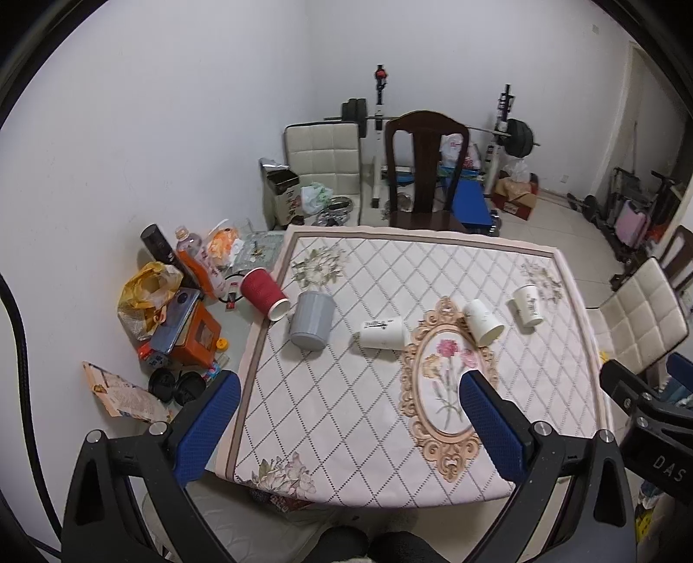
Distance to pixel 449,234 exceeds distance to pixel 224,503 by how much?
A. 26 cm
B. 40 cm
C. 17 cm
A.

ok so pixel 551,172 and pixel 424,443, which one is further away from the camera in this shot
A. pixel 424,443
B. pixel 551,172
B.

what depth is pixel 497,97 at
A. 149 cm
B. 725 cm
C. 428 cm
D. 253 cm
A.

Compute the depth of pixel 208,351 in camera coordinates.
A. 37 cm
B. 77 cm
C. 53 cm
C.

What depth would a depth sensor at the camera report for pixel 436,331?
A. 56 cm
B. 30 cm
A.

